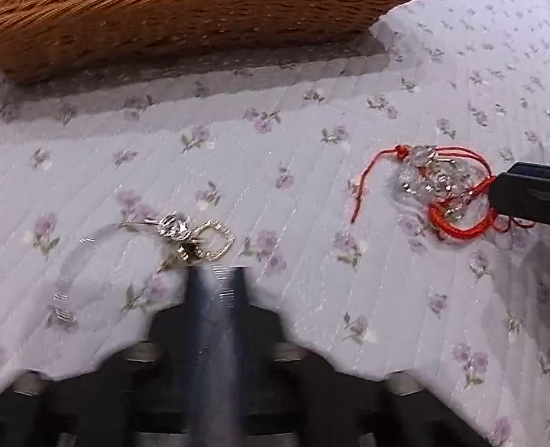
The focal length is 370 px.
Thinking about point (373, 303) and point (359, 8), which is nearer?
point (373, 303)

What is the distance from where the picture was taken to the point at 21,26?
11.1 cm

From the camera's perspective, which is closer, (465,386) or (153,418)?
(153,418)

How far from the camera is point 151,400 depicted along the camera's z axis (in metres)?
0.073

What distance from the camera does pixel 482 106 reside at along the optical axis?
8.55 inches

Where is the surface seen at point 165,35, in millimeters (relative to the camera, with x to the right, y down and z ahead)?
(-55, -97, 169)

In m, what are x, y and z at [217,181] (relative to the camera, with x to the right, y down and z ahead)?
(-0.024, -0.017, 0.154)

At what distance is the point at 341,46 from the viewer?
0.225 metres

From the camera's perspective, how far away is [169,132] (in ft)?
0.534

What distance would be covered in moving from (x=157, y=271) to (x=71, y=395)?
63 millimetres

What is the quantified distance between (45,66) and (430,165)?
207 millimetres

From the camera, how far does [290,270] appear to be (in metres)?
0.138

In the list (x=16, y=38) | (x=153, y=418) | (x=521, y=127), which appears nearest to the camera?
(x=153, y=418)

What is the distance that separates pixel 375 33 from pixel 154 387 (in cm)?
26.1

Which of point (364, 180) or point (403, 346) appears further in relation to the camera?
point (364, 180)

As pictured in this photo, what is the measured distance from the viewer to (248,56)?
0.668 ft

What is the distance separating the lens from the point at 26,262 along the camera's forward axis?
115 mm

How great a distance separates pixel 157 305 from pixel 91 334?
0.081 ft

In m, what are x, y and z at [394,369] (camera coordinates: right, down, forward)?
(0.044, 0.052, 0.122)

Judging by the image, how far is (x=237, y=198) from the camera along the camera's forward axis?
151 mm

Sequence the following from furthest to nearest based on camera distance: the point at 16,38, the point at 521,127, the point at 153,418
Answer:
1. the point at 521,127
2. the point at 16,38
3. the point at 153,418

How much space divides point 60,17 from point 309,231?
135 millimetres

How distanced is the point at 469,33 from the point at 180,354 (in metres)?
0.349
